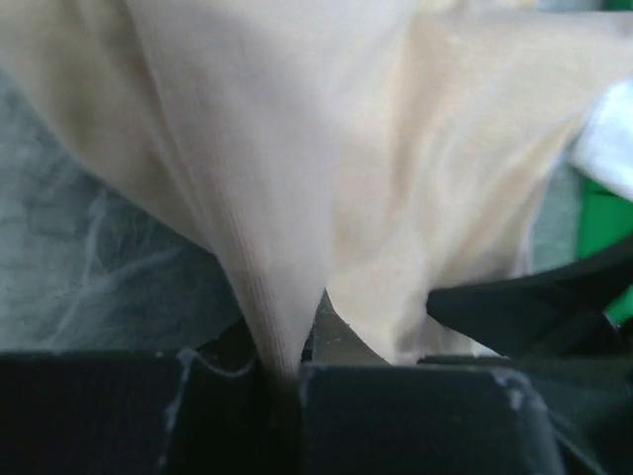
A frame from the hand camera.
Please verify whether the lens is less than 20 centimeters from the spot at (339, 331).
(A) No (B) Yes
B
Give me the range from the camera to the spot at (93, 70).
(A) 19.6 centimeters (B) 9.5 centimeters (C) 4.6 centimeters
B
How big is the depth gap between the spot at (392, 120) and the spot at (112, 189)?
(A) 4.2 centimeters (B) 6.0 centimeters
B
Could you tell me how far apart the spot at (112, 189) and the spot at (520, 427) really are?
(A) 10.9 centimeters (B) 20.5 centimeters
A
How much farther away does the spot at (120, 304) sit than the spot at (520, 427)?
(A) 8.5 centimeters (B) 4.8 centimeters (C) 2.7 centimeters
A
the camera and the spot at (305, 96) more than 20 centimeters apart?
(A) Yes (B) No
B
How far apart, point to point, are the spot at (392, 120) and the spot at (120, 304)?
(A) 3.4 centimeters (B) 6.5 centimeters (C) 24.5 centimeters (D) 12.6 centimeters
D
